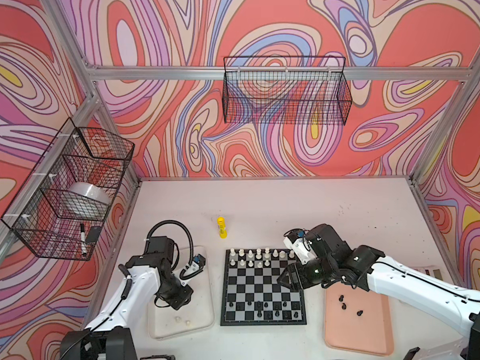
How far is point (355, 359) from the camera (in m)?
0.798
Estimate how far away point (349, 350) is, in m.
0.797
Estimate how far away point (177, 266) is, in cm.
76.4
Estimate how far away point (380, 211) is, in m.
1.135
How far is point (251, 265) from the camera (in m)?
0.951
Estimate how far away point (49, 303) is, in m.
0.776
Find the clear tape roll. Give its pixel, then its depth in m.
(93, 194), 0.729 m
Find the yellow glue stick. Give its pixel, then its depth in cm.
(223, 232), 102.7 cm
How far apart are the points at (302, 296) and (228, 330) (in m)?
0.240
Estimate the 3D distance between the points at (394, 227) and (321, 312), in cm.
44.5
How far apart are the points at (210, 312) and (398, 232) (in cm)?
72.3
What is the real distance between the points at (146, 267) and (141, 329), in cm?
30.9
